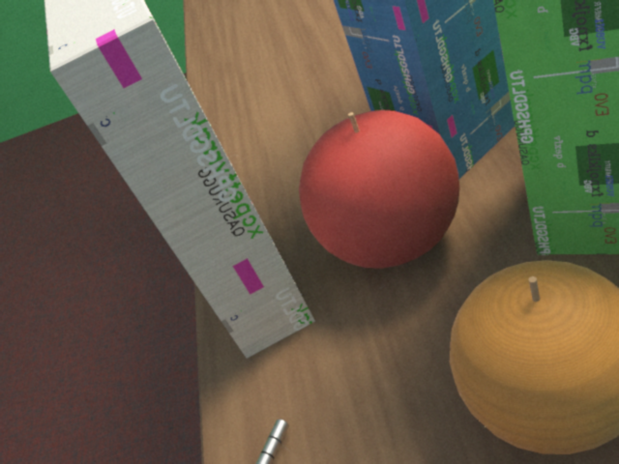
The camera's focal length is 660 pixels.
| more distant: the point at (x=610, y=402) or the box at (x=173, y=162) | box at (x=173, y=162) |
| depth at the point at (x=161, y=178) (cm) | 26.4 |
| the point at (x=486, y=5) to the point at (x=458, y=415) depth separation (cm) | 6.8 |
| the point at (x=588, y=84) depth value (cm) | 24.7 |
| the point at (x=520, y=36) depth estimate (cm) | 24.2 |
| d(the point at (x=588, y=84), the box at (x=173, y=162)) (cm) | 16.2 |
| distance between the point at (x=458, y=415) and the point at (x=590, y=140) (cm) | 12.4 |
